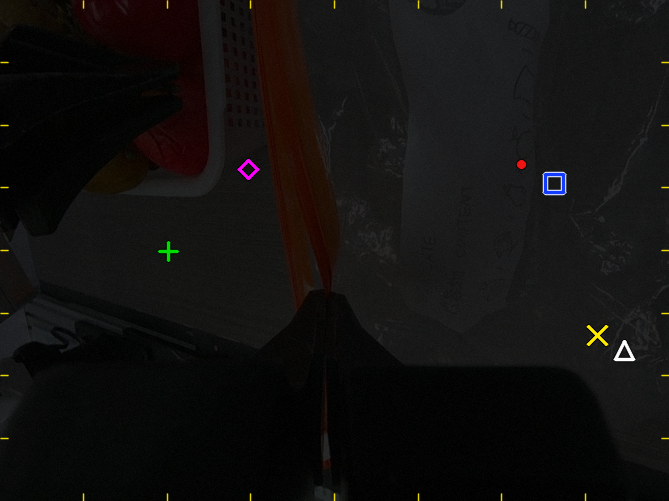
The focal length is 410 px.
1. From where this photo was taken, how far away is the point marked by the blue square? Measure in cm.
Approximately 27.2 cm.
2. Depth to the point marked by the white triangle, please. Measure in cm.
Approximately 27.2 cm.
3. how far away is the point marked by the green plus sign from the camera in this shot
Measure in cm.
Approximately 51.1 cm.
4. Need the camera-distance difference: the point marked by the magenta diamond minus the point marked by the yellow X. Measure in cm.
Approximately 13.1 cm.
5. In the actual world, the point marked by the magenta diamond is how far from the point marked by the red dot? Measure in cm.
Approximately 25.2 cm.
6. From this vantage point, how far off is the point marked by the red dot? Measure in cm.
Approximately 28.4 cm.
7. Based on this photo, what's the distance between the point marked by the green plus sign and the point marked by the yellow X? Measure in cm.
Approximately 45.8 cm.
